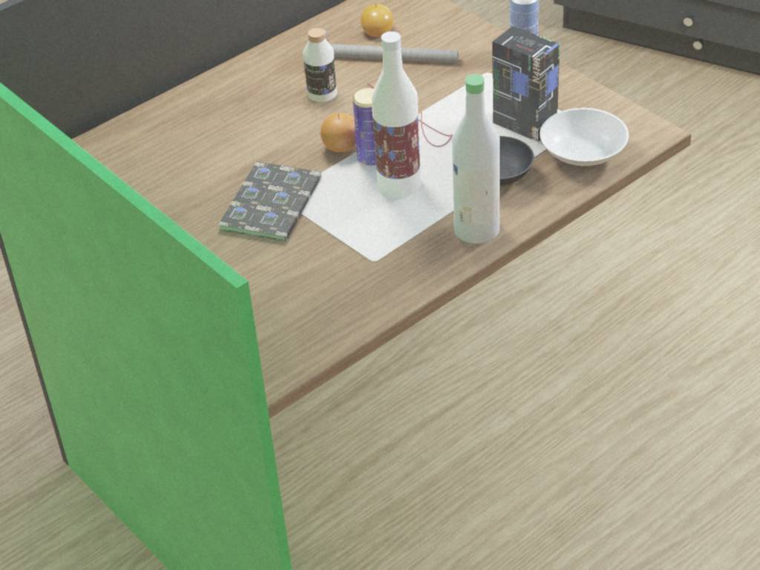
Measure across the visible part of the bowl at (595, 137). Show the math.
True size ≈ 15.2 cm
Edge pixels: (540, 137), (628, 137)
Size in pixels = 628 − 540 = 88 px
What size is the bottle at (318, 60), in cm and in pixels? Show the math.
True size ≈ 14.1 cm
Edge pixels: (315, 28), (323, 101)
Size in pixels = √((323 − 315)² + (101 − 28)²) = 73 px
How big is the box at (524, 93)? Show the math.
True size ≈ 18.9 cm
Edge pixels: (523, 136), (526, 31)
Size in pixels = √((526 − 523)² + (136 − 31)²) = 105 px
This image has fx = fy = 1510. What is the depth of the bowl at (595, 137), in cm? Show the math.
Depth = focal length × true size ÷ size in pixels = 1510 × 15.2 ÷ 88 = 260.8 cm
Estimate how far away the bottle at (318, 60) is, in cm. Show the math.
Depth = focal length × true size ÷ size in pixels = 1510 × 14.1 ÷ 73 = 291.7 cm
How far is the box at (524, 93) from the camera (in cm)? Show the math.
Depth = focal length × true size ÷ size in pixels = 1510 × 18.9 ÷ 105 = 271.8 cm
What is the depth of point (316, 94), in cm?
280.9
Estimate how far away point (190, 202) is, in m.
2.618
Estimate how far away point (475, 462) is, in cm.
317.8
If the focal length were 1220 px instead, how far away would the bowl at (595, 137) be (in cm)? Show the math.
Depth = focal length × true size ÷ size in pixels = 1220 × 15.2 ÷ 88 = 210.7 cm
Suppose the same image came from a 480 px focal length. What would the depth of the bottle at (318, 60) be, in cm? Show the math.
Depth = focal length × true size ÷ size in pixels = 480 × 14.1 ÷ 73 = 92.7 cm
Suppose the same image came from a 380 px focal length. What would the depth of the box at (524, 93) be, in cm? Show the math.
Depth = focal length × true size ÷ size in pixels = 380 × 18.9 ÷ 105 = 68.4 cm
